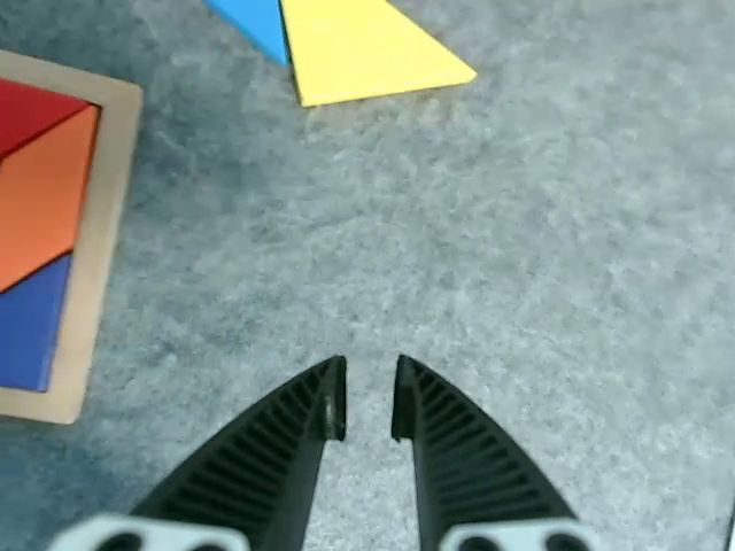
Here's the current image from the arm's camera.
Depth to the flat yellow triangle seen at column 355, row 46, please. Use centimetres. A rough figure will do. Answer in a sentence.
In this image, the depth of the flat yellow triangle seen at column 355, row 46 is roughly 20 cm.
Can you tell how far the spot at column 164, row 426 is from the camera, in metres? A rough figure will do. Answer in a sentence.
In this image, the depth of the spot at column 164, row 426 is roughly 0.20 m.
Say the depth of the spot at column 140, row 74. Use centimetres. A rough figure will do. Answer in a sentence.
In this image, the depth of the spot at column 140, row 74 is roughly 19 cm.
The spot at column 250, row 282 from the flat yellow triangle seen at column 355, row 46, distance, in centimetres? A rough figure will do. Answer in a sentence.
The spot at column 250, row 282 and the flat yellow triangle seen at column 355, row 46 sit about 10 cm from each other.
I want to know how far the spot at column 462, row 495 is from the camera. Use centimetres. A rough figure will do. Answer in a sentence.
The depth of the spot at column 462, row 495 is 8 cm.
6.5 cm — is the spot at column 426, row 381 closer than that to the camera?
No
